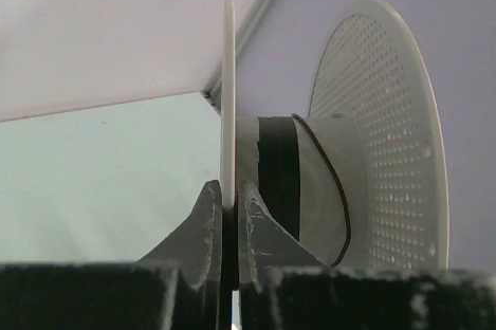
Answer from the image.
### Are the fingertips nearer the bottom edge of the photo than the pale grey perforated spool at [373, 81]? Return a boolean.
True.

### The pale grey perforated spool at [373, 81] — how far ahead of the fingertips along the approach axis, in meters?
Approximately 0.052 m.

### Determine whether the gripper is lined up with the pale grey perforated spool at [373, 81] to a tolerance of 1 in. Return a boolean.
false

